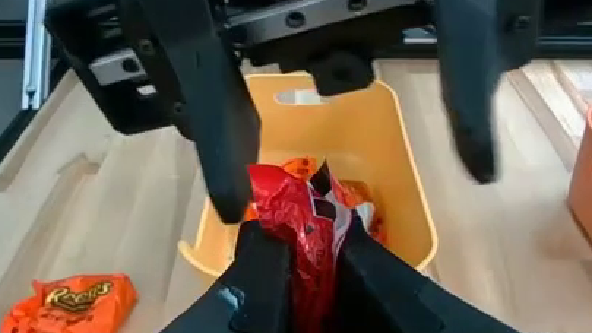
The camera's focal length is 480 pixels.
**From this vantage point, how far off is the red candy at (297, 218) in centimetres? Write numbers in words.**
nine centimetres

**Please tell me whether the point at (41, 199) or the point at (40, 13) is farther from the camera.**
the point at (40, 13)

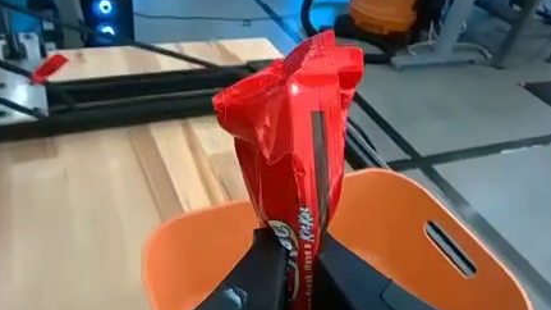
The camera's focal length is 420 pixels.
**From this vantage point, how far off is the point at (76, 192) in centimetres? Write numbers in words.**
thirty-five centimetres

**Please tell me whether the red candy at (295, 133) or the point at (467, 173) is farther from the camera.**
the point at (467, 173)

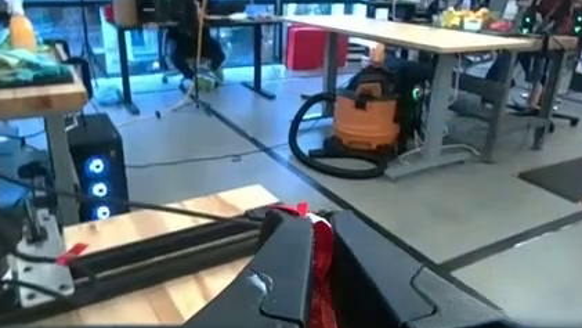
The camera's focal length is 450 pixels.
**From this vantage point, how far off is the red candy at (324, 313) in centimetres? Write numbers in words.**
ten centimetres

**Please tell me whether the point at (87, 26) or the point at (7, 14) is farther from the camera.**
the point at (87, 26)

